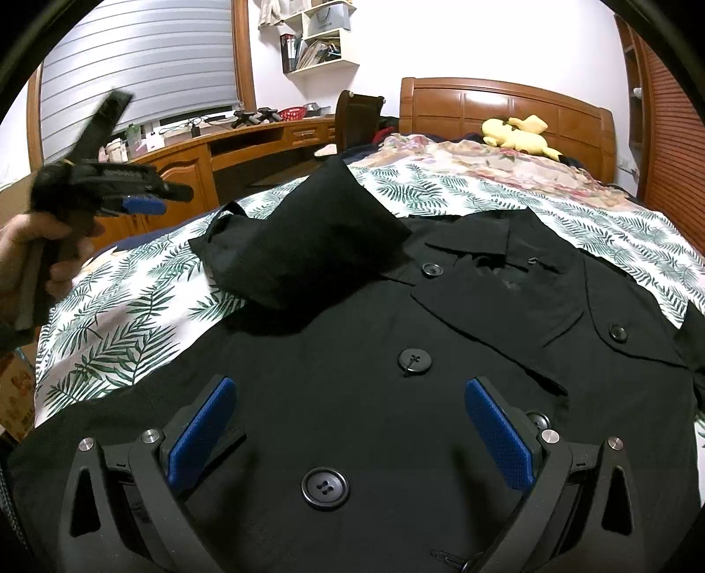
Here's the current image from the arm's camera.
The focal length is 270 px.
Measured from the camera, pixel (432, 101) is 1329 mm away.
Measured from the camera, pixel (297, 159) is 1477 mm away.
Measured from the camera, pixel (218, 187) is 1114 mm away.
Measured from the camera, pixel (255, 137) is 1210 mm away.
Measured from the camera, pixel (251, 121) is 1278 mm away.
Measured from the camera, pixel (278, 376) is 172 mm away.
